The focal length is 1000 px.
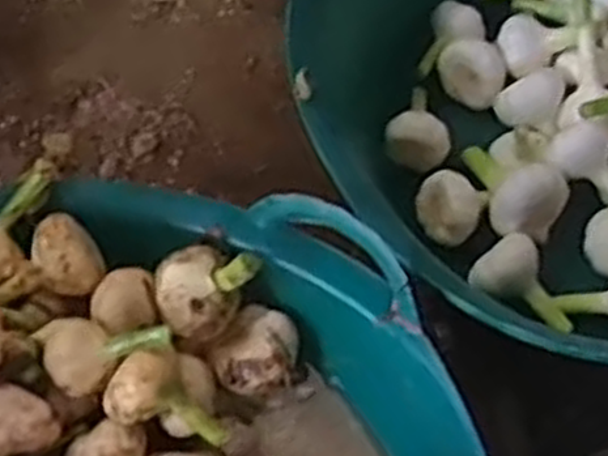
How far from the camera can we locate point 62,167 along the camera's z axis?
2.896 feet

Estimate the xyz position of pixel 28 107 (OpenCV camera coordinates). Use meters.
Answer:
(-0.247, -0.109, 0.921)

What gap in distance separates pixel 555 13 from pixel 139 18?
1.325 ft

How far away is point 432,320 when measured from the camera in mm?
781

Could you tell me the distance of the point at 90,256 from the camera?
0.675 m

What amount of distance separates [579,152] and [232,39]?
13.93 inches

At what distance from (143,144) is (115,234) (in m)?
0.225

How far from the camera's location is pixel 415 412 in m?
0.637

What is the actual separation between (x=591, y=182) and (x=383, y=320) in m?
0.263

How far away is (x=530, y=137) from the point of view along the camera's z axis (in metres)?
0.819

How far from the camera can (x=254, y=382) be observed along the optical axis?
2.170 feet

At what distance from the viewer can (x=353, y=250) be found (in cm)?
63.0

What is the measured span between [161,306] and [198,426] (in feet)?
0.263

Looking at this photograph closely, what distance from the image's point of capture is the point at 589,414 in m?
0.742

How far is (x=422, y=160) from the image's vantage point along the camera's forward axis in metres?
0.819

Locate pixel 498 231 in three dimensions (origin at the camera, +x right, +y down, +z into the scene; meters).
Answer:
(0.159, 0.003, 0.803)

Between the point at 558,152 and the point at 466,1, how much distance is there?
0.611 ft

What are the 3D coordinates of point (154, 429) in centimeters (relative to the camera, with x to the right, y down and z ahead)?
(-9.5, 13.0, 65.4)
